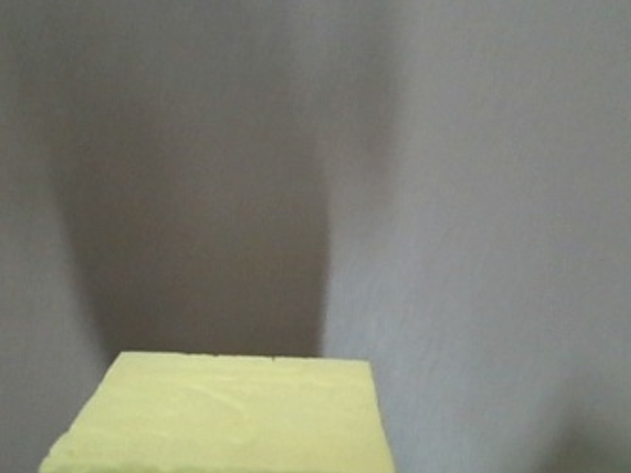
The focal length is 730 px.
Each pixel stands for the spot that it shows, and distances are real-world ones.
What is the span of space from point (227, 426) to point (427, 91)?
11.2 cm

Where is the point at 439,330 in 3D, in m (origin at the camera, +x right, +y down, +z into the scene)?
(0.037, 0.028, 0.221)

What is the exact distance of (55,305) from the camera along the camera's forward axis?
8.31 inches

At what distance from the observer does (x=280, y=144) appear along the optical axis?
0.667 ft

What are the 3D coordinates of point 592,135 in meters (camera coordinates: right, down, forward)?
(0.077, -0.028, 0.208)

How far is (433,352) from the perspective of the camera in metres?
0.223

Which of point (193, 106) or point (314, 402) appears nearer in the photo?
point (314, 402)

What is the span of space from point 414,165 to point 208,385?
0.293ft

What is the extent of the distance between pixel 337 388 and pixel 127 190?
8.7 cm

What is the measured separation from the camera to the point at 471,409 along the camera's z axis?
0.229 m

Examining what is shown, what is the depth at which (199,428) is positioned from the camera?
13.1 centimetres

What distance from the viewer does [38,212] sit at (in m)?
0.204

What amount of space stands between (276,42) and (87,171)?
0.063 meters

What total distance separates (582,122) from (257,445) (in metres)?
0.135

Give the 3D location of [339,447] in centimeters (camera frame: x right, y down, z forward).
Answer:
(0.4, 3.7, 12.8)

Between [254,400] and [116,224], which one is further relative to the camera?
[116,224]

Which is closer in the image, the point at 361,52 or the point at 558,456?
the point at 361,52

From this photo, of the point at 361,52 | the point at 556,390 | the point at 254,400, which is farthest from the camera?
the point at 556,390

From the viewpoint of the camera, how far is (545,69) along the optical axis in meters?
0.203

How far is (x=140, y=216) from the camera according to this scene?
0.206 metres

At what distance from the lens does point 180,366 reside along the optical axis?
16.6 centimetres

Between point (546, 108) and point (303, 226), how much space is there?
0.245 ft

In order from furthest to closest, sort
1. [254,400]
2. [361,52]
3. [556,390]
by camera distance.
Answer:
[556,390], [361,52], [254,400]
